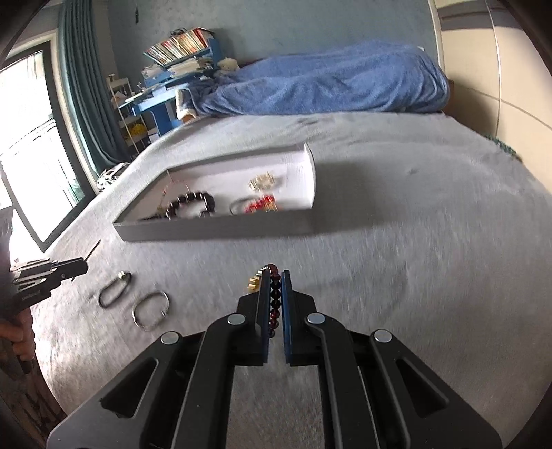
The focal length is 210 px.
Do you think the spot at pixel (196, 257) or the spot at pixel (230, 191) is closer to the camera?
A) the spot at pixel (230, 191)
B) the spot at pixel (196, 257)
B) the spot at pixel (196, 257)
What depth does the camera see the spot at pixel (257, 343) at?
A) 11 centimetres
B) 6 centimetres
B) 6 centimetres
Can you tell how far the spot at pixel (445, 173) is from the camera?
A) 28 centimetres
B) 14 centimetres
A) 28 centimetres
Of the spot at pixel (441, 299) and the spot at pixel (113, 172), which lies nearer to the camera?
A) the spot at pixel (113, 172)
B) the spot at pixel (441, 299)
B) the spot at pixel (441, 299)
